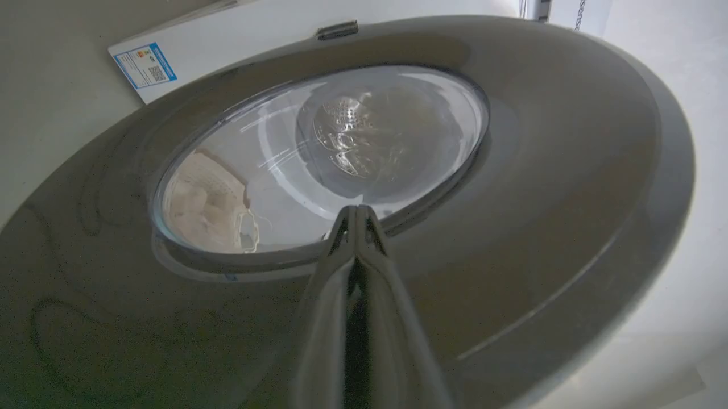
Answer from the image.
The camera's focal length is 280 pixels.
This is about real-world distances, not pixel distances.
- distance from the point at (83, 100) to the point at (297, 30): 16.0 inches
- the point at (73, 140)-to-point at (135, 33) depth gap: 3.7 inches
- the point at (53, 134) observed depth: 17.0 inches
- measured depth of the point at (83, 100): 18.7 inches
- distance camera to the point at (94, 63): 19.2 inches
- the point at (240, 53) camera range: 19.1 inches
